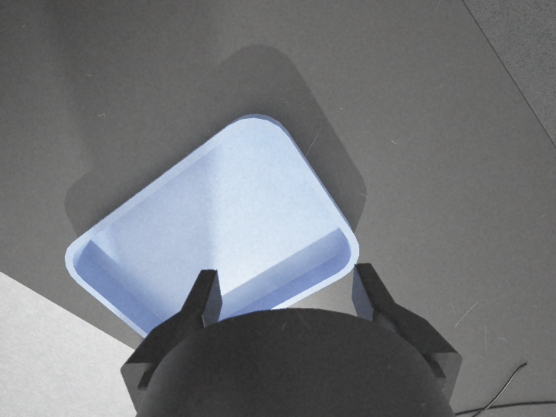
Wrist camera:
Would the gripper have to move left or right to meet the tray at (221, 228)?
Answer: Left.
Would the gripper have to move left or right to meet the surface at (543, 260)?
Answer: Right.
Would the gripper have to move left or right to meet the surface at (63, 256)?
Answer: Left.
Would the gripper have to move left or right to meet the surface at (469, 228)?
Answer: Right.
How far forward must the end effector still travel before its fingertips come level with the tray?
Answer: 16.5 centimetres.
